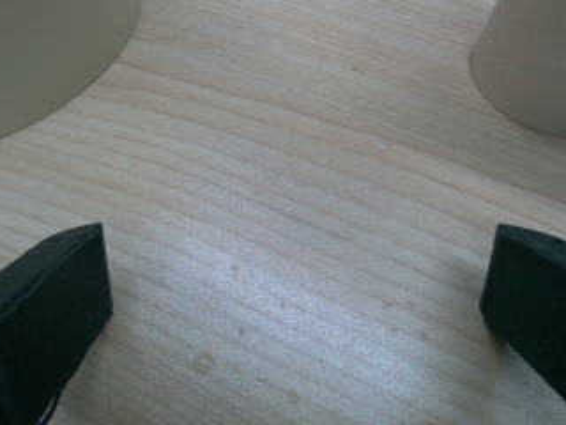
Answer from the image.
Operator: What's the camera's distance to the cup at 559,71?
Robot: approximately 10.7 cm
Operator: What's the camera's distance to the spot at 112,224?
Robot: approximately 10.5 cm
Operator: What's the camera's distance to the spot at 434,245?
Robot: approximately 10.6 cm
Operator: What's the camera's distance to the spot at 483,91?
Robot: approximately 13.0 cm
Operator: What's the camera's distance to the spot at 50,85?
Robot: approximately 11.5 cm
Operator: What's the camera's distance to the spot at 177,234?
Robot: approximately 10.4 cm
